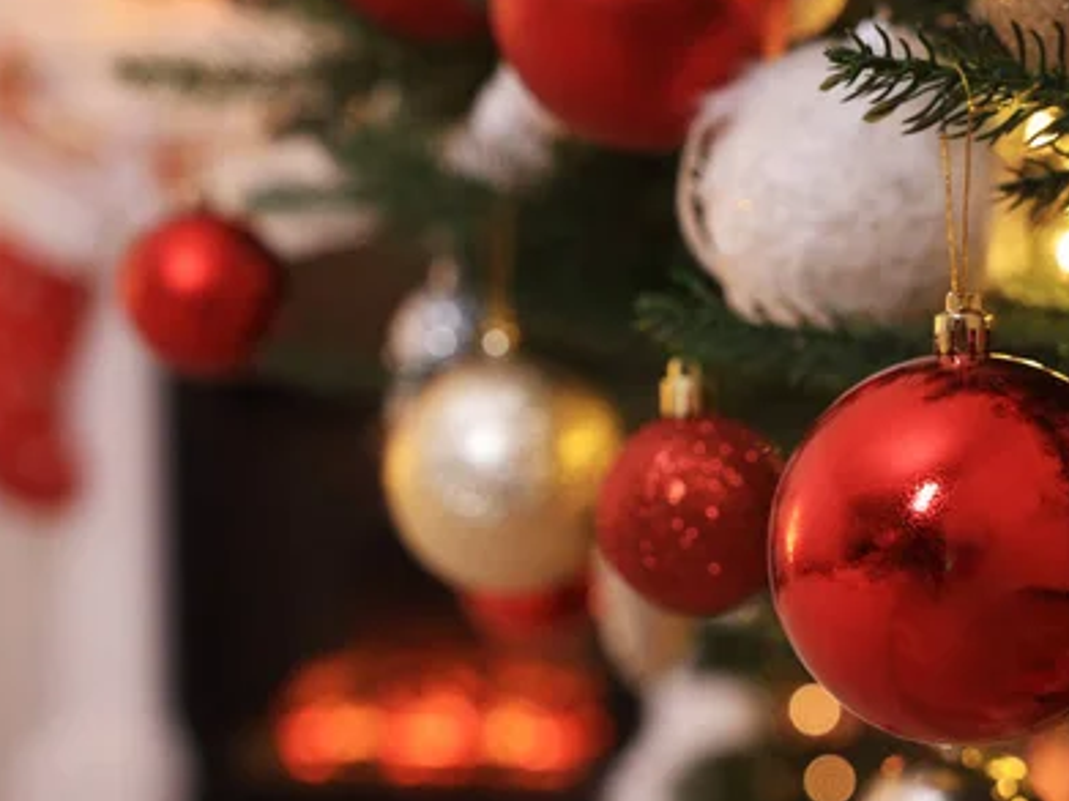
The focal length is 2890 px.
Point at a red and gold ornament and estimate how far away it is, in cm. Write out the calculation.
Pixel: (969, 545)
Edge pixels: (958, 742), (974, 315)
Size in the image = √((974 − 958)² + (742 − 315)²) = 427 px
True size ≈ 9.2 cm
Distance = focal length × true size ÷ size in the image = 2890 × 9.2 ÷ 427 = 62.3 cm
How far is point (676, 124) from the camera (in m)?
0.781
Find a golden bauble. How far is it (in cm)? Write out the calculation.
Pixel: (498, 474)
Edge pixels: (471, 589), (526, 362)
Size in the image = √((526 − 471)² + (589 − 362)²) = 234 px
True size ≈ 7.2 cm
Distance = focal length × true size ÷ size in the image = 2890 × 7.2 ÷ 234 = 88.9 cm
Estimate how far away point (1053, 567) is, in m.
0.614
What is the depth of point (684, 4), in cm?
75.5
